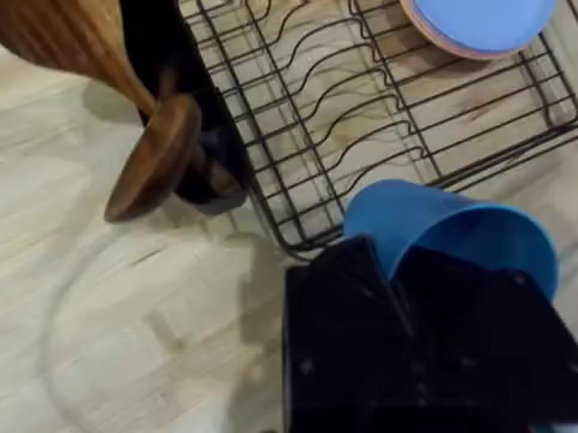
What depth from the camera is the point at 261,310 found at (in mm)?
409

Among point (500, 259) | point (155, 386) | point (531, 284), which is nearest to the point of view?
point (531, 284)

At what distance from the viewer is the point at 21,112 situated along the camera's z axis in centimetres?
39.3

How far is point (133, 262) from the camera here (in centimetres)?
39.2

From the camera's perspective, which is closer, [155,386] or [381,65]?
[155,386]

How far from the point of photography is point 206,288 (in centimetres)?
40.2

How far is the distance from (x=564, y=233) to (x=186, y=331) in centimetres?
41.1

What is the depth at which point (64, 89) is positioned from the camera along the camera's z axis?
0.40 meters

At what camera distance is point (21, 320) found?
0.37 m

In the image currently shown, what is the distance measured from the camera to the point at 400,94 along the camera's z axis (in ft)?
1.52

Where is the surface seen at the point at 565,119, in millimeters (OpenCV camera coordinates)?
(311, -109, 505)

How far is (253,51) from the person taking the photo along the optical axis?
0.44 metres

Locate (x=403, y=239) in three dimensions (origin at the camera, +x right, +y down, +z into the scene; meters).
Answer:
(0.046, 0.009, 0.178)

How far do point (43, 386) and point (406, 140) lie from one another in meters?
0.41

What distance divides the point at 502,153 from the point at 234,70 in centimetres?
29.7

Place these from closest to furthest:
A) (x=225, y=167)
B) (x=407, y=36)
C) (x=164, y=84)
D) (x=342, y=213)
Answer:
(x=164, y=84) → (x=225, y=167) → (x=342, y=213) → (x=407, y=36)

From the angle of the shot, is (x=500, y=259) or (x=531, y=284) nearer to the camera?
(x=531, y=284)

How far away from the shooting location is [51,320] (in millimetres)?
372

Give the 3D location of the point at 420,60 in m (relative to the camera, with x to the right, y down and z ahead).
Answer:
(0.142, -0.168, 0.479)

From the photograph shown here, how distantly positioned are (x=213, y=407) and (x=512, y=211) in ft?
1.02

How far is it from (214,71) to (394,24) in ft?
0.66

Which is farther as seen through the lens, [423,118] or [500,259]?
[423,118]

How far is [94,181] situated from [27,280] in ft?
0.34
